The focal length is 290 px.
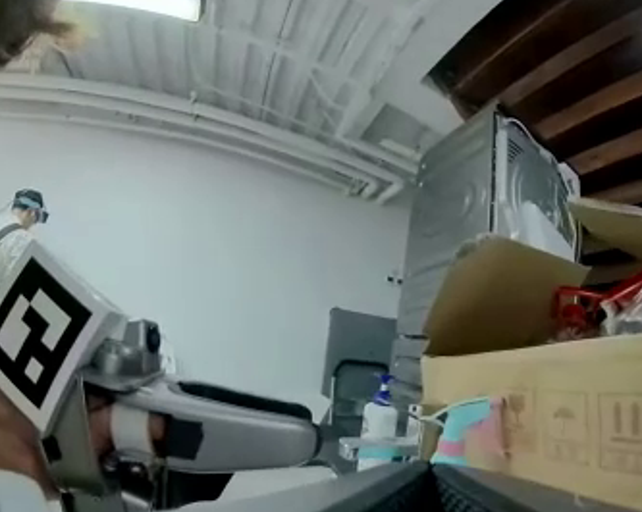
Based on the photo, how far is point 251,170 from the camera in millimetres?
2688

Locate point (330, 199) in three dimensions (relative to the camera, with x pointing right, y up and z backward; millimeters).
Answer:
(78, 519, -2785)

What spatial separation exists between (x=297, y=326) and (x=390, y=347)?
0.797 m

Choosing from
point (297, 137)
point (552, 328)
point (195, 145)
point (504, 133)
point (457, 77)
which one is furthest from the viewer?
point (195, 145)

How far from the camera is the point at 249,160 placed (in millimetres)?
2701

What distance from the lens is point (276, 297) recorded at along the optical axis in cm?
243.9

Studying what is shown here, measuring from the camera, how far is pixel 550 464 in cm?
16.8

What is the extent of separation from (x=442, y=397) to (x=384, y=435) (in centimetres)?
11.7

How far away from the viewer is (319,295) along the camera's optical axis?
252.1cm

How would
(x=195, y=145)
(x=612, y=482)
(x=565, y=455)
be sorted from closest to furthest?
(x=612, y=482) → (x=565, y=455) → (x=195, y=145)

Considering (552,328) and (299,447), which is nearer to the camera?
(299,447)

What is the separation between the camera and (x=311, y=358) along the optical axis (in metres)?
2.360

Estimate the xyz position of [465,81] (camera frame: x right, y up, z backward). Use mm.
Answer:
(747, 1068, -1507)

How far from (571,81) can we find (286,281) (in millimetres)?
2341

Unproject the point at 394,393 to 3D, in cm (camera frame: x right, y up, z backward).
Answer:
(25.1, -51.2, -98.8)

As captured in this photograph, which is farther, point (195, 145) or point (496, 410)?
point (195, 145)

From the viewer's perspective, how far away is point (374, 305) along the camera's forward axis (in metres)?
2.618

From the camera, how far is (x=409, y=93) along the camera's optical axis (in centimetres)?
171.1

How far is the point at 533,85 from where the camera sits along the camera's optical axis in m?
1.224

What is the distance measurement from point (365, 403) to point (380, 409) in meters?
2.013

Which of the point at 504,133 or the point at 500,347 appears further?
the point at 504,133

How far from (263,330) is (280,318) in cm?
16.3

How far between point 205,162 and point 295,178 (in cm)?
77.7
